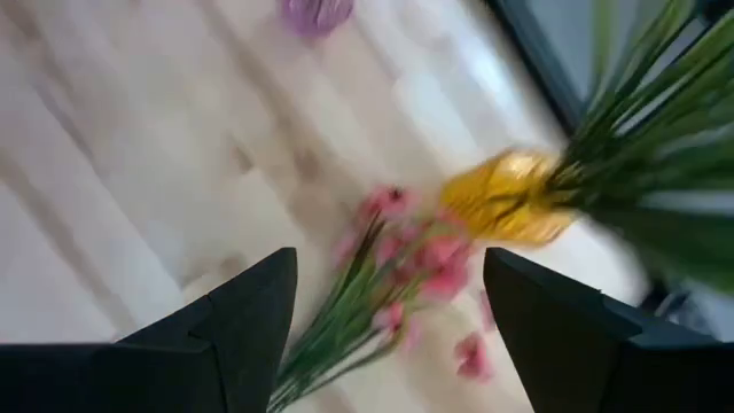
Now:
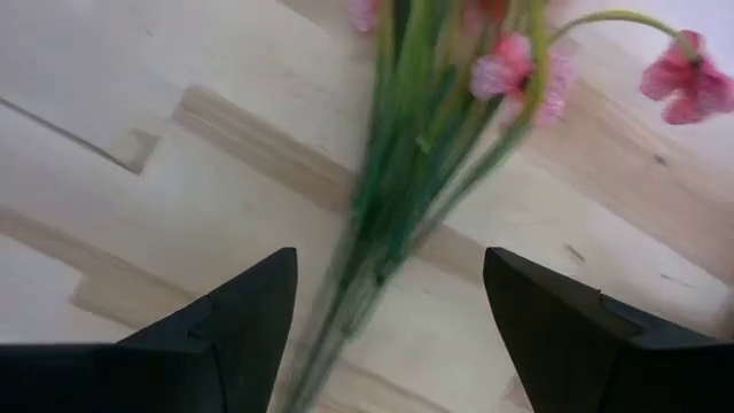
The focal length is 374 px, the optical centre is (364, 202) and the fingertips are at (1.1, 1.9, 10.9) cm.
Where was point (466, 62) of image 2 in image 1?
[374, 306]
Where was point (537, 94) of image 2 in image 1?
[401, 335]
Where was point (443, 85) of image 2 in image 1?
[359, 311]
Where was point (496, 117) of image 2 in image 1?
[379, 336]
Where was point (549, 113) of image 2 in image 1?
[405, 346]
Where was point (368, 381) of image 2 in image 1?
out of view
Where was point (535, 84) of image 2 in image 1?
[401, 329]
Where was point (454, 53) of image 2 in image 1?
[370, 299]
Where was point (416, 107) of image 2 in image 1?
[343, 317]
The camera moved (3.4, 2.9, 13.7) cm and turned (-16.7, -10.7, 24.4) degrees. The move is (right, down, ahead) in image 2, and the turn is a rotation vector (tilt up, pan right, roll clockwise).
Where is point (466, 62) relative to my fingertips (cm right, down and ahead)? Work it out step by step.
Match in image 1: (374, 306)
Lens distortion: small
Corrected for the turn = (374, 306) rotated by (16.7, 10.7, -24.4) degrees = (461, 171)
Shift in y = 171 - 62 = 109 px
Pixels from centre = 171 - 202 = -31 px
Depth = (focal length × move down - pixels from centre × move ahead) / shift = (374 × 2.9 - (-31) × 13.7) / 109 = (1084.6 - (-424.7)) / 109 = 1509.3 / 109 = 13.8 cm
Right of the camera = (x - centre x) × depth / focal length = (466 - 364) × 13.8 / 374 = 3.8 cm
Down from the camera = (y - centre y) × depth / focal length = (62 - 202) × 13.8 / 374 = -5.2 cm
Offset = (right, down, depth) - fingertips = (3.8, -5.2, 13.8) - (1.1, 1.9, 10.9) = (2.7, -7.1, 2.9) cm
Between the fingers? no
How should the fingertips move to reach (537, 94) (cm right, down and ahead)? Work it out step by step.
Match in image 1: (401, 335)
Lens distortion: small
Corrected for the turn = (401, 335) rotated by (16.7, 10.7, -24.4) degrees = (498, 186)
Shift in y = 186 - 94 = 92 px
Pixels from centre = 186 - 202 = -16 px
Depth = (focal length × move down - pixels from centre × move ahead) / shift = (374 × 2.9 - (-16) × 13.7) / 92 = (1084.6 - (-219.2)) / 92 = 1303.8 / 92 = 14.2 cm
Right of the camera = (x - centre x) × depth / focal length = (537 - 364) × 14.2 / 374 = 6.6 cm
Down from the camera = (y - centre y) × depth / focal length = (94 - 202) × 14.2 / 374 = -4.1 cm
Offset = (right, down, depth) - fingertips = (6.6, -4.1, 14.2) - (1.1, 1.9, 10.9) = (5.5, -6.0, 3.3) cm
Between the fingers? no
